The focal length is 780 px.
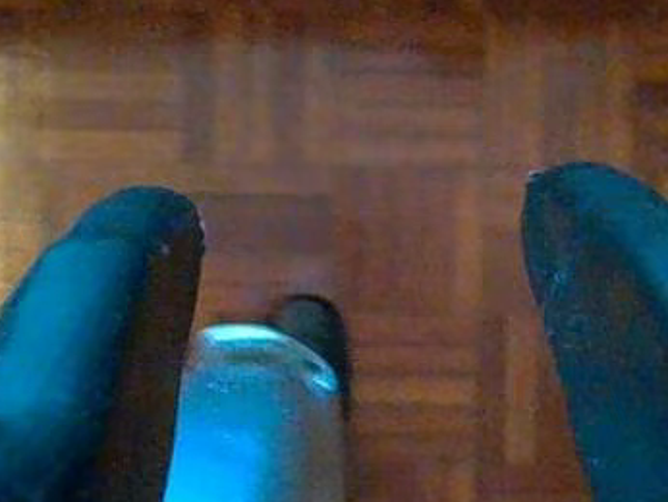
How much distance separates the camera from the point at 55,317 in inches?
2.53

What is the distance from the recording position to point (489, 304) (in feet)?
2.174

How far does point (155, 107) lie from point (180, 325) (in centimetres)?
60.6

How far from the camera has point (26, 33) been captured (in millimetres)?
659

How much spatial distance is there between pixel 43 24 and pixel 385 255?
34.5 cm

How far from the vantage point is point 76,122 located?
0.666 meters

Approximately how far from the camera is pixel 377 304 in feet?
2.197

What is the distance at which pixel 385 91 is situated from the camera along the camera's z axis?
657 mm

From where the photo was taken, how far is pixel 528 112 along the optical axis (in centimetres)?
65.7

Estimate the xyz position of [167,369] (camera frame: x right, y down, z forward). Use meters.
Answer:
(-0.017, 0.012, 0.078)

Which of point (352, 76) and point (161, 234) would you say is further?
point (352, 76)

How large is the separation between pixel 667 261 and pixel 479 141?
0.604 meters

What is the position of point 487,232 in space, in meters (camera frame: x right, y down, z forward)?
(0.130, -0.015, 0.662)

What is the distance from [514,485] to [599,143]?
0.302m

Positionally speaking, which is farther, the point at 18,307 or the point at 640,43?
the point at 640,43

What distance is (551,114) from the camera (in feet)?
2.152

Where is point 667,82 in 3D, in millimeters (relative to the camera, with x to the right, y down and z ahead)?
(281, -143, 652)

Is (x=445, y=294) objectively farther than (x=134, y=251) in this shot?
Yes

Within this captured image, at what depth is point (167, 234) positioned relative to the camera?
82 millimetres

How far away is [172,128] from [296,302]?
18.1 cm

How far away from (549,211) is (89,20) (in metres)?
0.638
